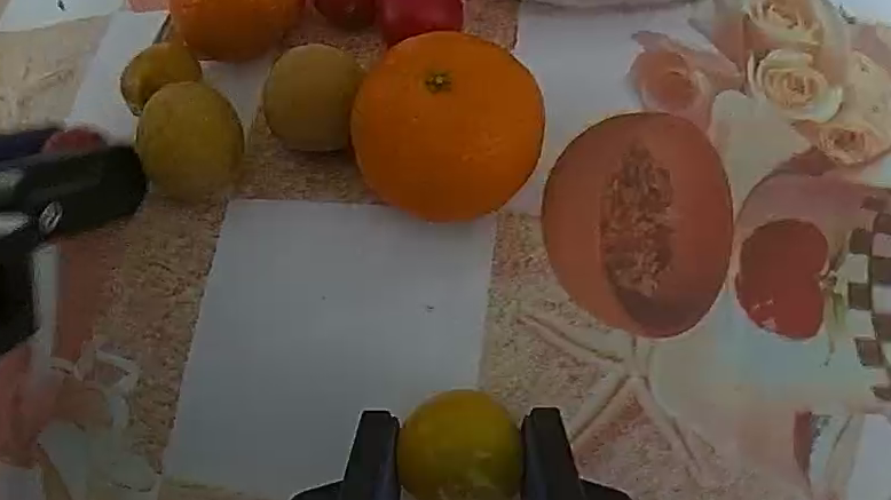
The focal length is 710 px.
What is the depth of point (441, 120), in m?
0.126
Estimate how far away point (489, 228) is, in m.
0.148
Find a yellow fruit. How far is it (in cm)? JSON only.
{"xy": [457, 444], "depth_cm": 10.8}
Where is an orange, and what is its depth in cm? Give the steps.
Pixel: (444, 113)
Endpoints: (358, 94), (537, 160)
Size in the image = sqrt((537 - 358)^2 + (160 - 94)^2) = 191 px
Physical size: about 3.7 cm
Distance from the camera = focal length * physical size / size in the image = 710 * 3.7 / 191 = 13.8 cm
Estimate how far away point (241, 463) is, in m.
0.133
